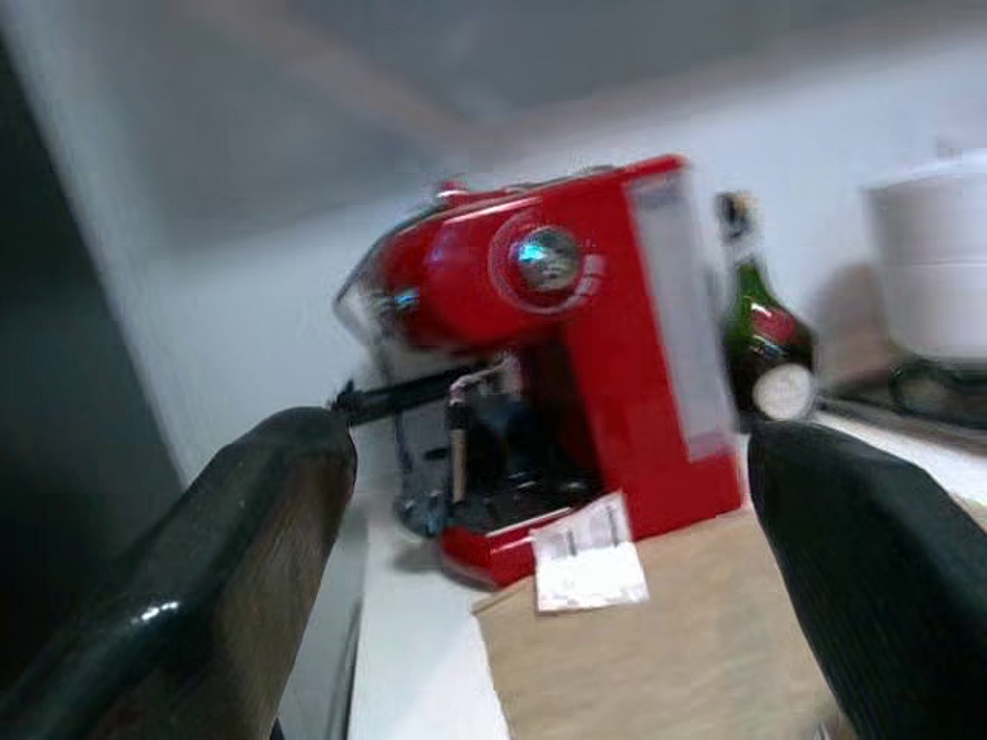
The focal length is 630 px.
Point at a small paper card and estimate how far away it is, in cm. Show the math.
Position in the image: (583, 563)
Edges: (536, 561), (635, 547)
Size in the image = √((635 - 536)² + (561 - 547)²) = 100 px
Physical size ≈ 7.0 cm
Depth = focal length · physical size / size in the image = 630 · 7.0 / 100 = 44.1 cm
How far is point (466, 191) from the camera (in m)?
0.614
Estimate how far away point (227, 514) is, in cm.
6.5
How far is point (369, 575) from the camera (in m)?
0.536
